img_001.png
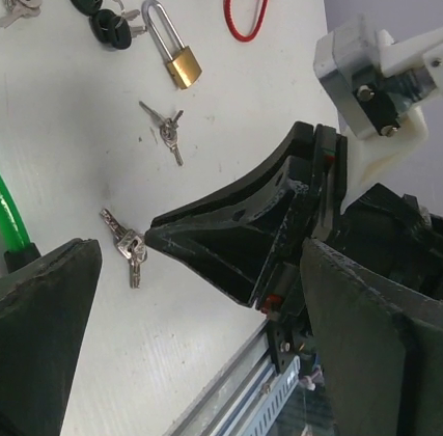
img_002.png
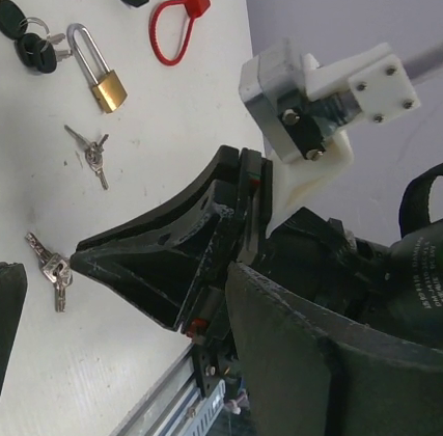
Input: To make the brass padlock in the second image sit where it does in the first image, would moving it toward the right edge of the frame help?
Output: Yes.
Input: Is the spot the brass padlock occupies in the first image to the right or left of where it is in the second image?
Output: Right.
